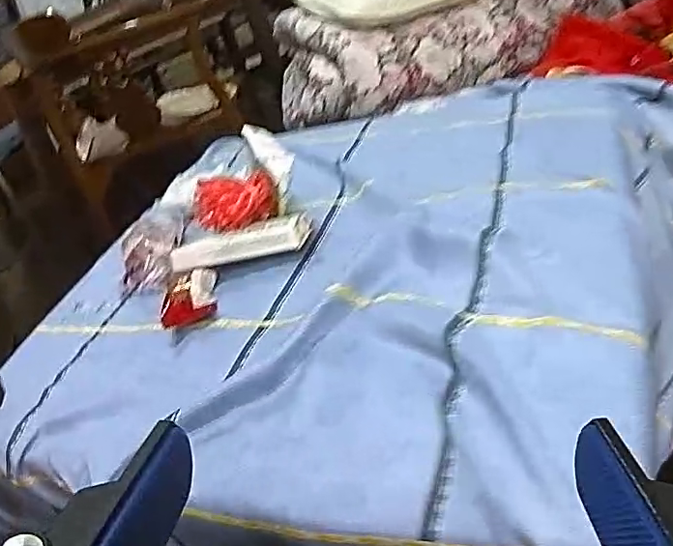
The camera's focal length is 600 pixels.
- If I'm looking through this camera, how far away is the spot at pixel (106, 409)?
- Roughly 371 millimetres
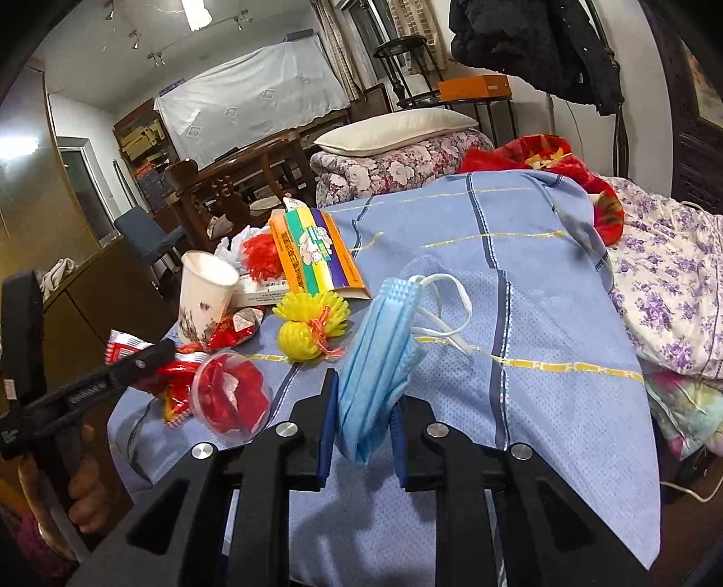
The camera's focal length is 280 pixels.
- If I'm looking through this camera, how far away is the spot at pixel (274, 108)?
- Roughly 2353 millimetres
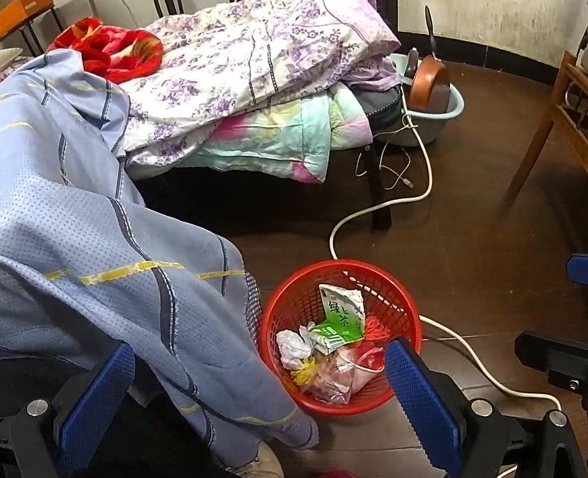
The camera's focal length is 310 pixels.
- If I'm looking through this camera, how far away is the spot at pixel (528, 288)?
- Roughly 562 millimetres
